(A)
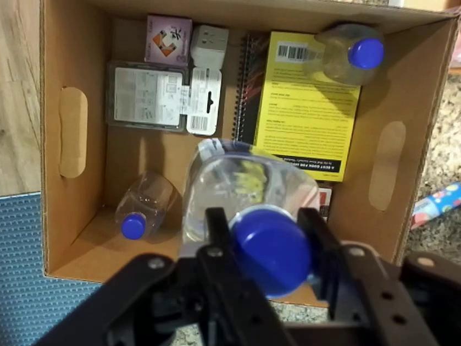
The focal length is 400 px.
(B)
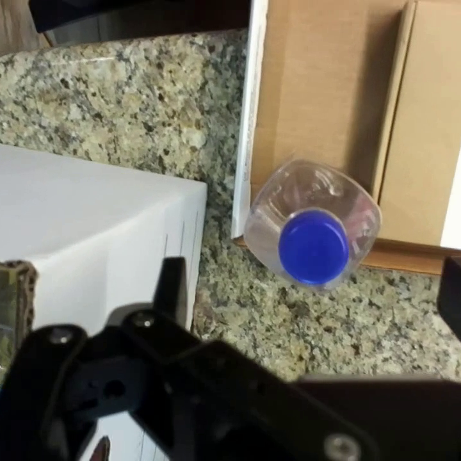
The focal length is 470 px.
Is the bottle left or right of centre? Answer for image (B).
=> Right.
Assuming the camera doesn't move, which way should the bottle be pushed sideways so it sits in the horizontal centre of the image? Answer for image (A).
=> Right.
